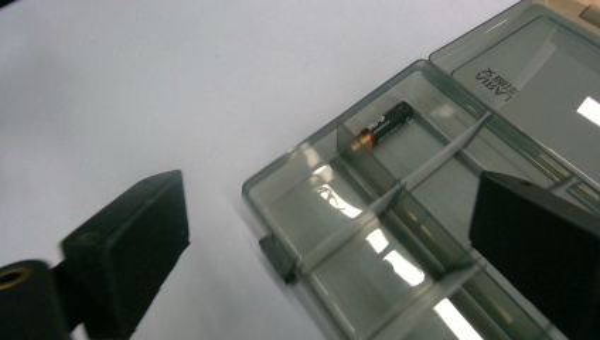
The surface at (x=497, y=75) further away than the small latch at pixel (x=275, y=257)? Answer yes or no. Yes.
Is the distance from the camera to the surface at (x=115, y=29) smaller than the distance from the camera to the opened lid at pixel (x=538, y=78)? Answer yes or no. No.
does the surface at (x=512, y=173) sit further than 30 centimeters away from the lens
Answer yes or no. No.
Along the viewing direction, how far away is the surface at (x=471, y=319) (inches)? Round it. The camera is 6 inches from the surface at (x=471, y=319).
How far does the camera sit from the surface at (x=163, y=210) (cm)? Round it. Depth: 8 centimeters.
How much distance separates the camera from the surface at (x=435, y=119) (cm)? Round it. Approximately 20 centimeters.
